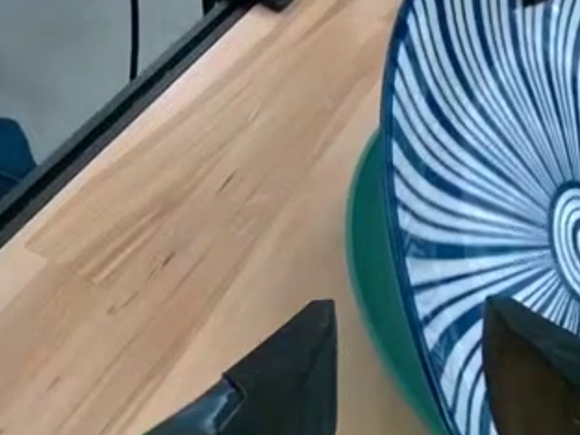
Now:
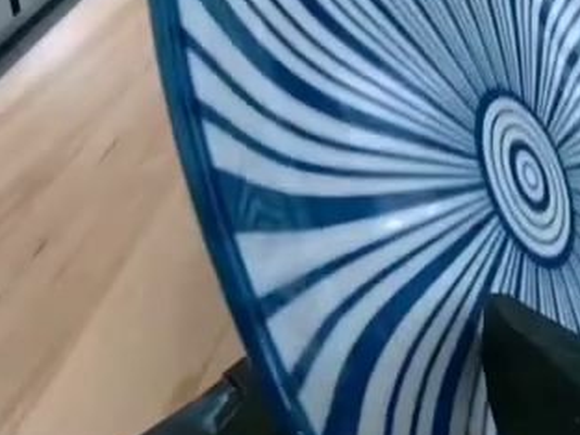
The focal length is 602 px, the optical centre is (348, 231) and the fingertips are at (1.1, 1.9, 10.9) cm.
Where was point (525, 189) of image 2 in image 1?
out of view
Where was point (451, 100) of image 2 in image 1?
[532, 187]
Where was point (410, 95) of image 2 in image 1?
[501, 182]
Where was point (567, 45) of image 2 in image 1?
out of view
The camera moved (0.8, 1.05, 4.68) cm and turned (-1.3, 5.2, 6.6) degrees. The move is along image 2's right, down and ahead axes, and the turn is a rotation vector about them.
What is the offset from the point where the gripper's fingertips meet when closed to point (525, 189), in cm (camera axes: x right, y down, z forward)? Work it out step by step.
Same point in image 1: out of view, so can't triangulate
Depth: about 13.4 cm
Right of the camera = (x - centre x) * depth / focal length = (525 - 348) * 13.4 / 602 = 3.9 cm
Down from the camera = (y - centre y) * depth / focal length = (189 - 231) * 13.4 / 602 = -0.9 cm
From the fingertips = (right, down, depth) - fingertips = (3.9, -0.9, 13.4) - (1.1, 1.9, 10.9) = (2.8, -2.8, 2.5) cm
Between the fingers? no
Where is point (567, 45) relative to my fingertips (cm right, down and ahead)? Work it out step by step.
Same point in image 1: out of view, so can't triangulate
Depth: about 16.2 cm
Right of the camera = (x - centre x) * depth / focal length = (567 - 348) * 16.2 / 602 = 5.9 cm
Down from the camera = (y - centre y) * depth / focal length = (45 - 231) * 16.2 / 602 = -5.0 cm
From the fingertips = (right, down, depth) - fingertips = (5.9, -5.0, 16.2) - (1.1, 1.9, 10.9) = (4.8, -6.9, 5.3) cm
Between the fingers? no
